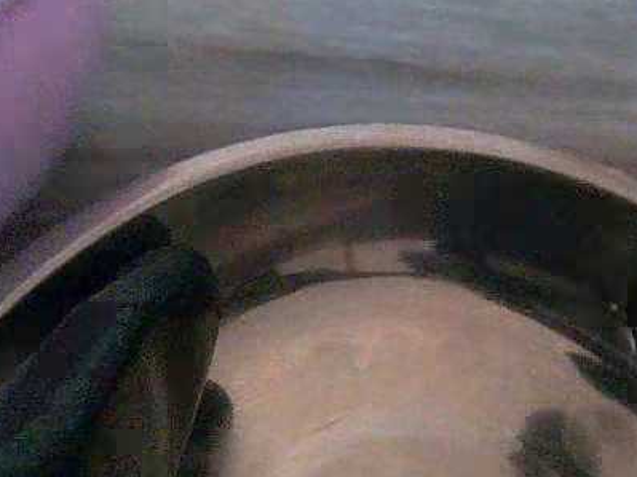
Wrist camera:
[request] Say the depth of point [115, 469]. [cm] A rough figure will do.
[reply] 7 centimeters.
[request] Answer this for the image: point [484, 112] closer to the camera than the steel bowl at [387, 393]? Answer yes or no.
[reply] No.
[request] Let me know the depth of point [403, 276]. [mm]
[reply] 123 millimeters.
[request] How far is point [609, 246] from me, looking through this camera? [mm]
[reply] 117 millimeters.
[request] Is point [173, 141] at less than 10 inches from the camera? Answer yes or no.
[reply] Yes.
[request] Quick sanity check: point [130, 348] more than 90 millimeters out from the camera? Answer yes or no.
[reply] No.
